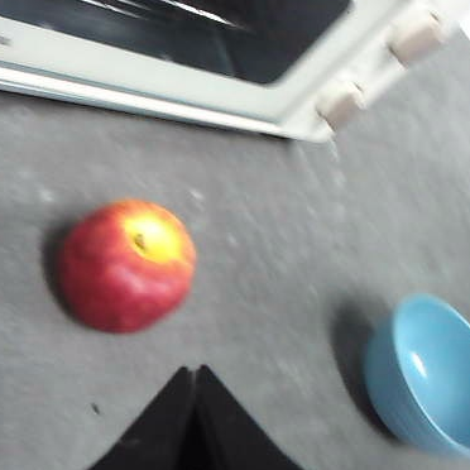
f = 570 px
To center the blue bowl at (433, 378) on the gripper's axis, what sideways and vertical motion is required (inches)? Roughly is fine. 8 right, 8 down
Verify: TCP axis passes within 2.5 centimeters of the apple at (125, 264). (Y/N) N
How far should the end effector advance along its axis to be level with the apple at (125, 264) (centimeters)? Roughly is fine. 17
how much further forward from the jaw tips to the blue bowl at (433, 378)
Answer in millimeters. 301
